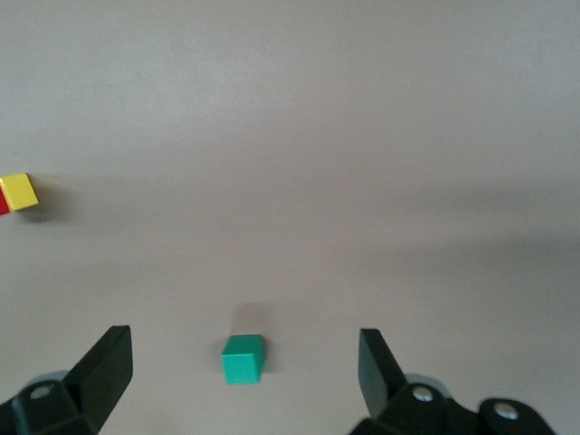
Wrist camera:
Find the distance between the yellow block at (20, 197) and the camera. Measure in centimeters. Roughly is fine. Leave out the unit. 56
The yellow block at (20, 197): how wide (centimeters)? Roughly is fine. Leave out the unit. 4
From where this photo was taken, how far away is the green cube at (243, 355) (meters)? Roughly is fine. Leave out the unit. 0.54
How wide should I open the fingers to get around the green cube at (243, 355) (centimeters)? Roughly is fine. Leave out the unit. 6
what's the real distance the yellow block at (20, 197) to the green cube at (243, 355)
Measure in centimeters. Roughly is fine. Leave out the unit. 40
